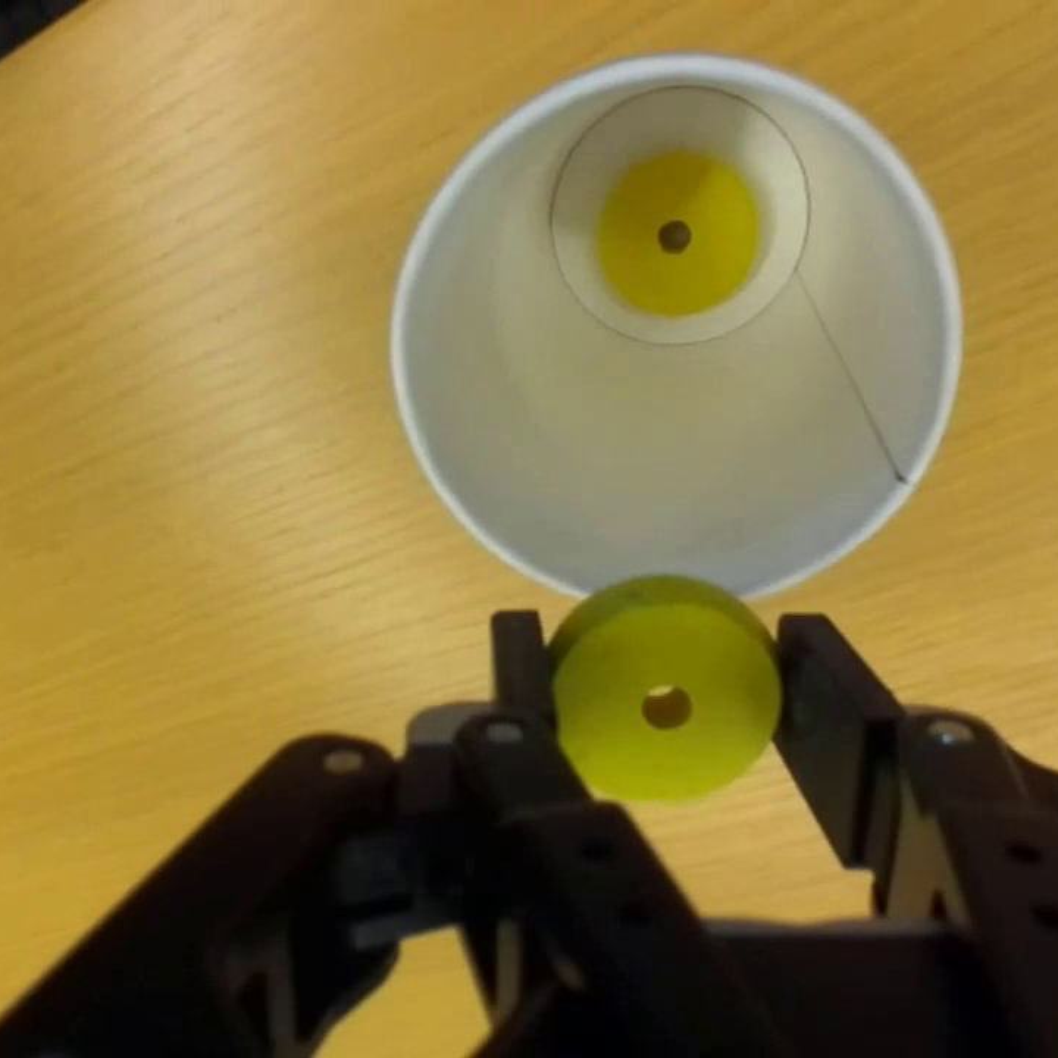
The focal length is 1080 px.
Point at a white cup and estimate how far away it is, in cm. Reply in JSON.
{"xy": [695, 438], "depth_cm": 23.9}
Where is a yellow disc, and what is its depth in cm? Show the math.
Position in the image: (676, 229)
Endpoints: (677, 152), (677, 315)
Apparent span = 315 − 152 = 163 px
Actual span ≈ 3.8 cm
Depth = focal length × actual span / apparent span = 1080 × 3.8 / 163 = 25.2 cm
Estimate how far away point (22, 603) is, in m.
0.367
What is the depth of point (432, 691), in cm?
34.9
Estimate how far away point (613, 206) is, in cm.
26.1
